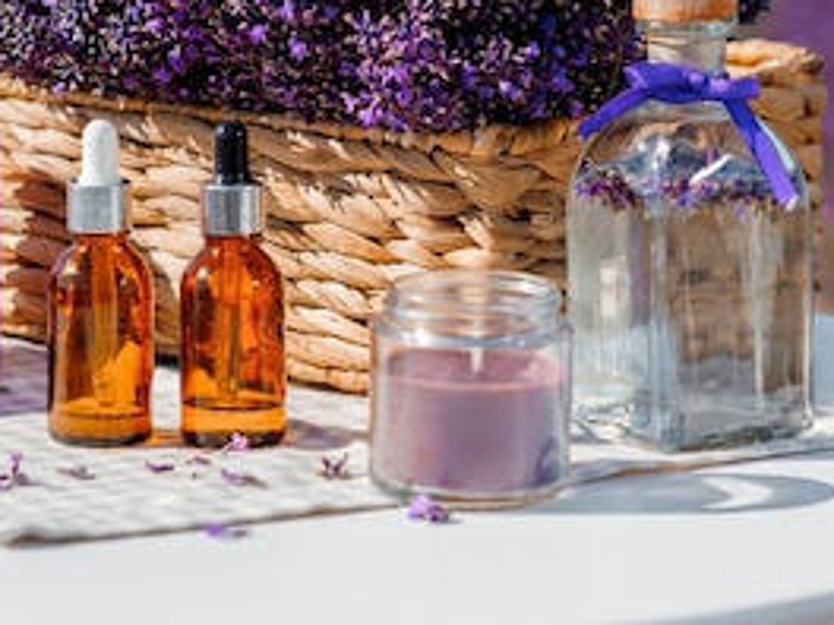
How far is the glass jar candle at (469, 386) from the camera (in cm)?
152.7
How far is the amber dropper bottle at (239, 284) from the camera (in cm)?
159.0
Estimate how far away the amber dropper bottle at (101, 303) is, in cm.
159.6
